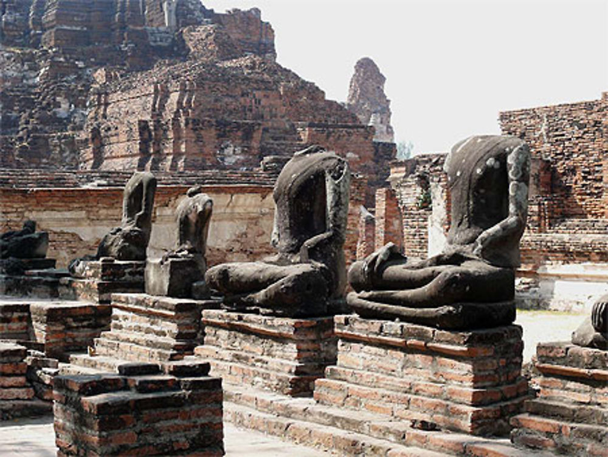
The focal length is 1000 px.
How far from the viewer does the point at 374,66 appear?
152ft

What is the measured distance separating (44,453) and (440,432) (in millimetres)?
2124

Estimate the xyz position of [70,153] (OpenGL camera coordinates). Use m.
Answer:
(-7.02, 2.24, -30.03)

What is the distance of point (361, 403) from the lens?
554 cm

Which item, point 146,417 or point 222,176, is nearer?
point 146,417

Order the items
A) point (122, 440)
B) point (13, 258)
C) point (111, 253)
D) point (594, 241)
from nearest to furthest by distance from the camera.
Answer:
point (122, 440), point (111, 253), point (13, 258), point (594, 241)

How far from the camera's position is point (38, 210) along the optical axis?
14492mm

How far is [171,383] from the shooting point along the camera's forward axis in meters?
4.77

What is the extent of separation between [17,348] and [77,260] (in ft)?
8.08

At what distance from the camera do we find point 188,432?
4.73m

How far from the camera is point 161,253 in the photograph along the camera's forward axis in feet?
48.6

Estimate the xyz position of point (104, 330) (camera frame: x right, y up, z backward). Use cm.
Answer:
(-170, -86, -852)

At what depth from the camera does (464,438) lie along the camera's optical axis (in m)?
4.82

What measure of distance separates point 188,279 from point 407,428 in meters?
2.96

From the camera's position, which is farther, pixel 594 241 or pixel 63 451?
pixel 594 241

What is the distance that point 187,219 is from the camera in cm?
794

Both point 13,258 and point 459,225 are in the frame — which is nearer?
point 459,225

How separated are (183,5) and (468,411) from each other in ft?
124

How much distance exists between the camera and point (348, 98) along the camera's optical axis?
46.6 metres

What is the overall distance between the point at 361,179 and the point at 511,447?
11.8m

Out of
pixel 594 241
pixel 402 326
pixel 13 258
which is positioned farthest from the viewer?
pixel 594 241

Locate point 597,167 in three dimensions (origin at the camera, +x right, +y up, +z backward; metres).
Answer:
(5.74, 1.20, -19.58)

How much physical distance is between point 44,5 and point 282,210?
35.1 metres
